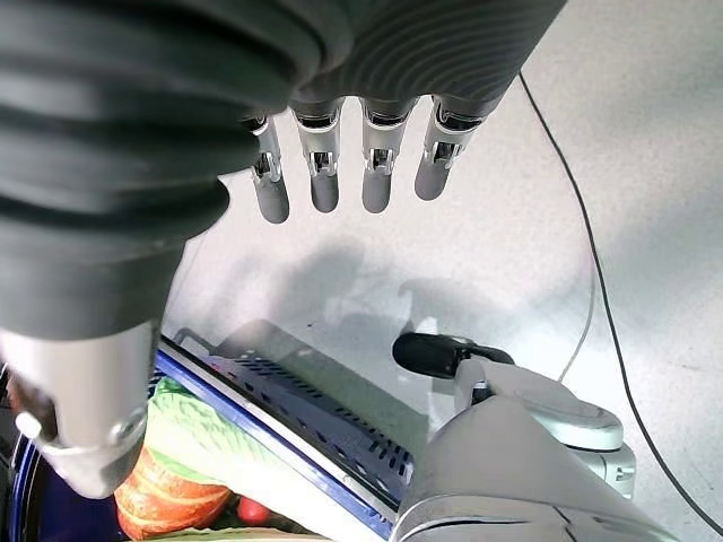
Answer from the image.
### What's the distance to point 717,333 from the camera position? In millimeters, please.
561

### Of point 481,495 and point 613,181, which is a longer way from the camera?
point 613,181

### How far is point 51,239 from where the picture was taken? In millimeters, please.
43

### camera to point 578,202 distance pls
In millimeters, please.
634

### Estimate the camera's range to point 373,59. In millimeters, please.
72

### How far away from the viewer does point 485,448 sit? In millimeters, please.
202

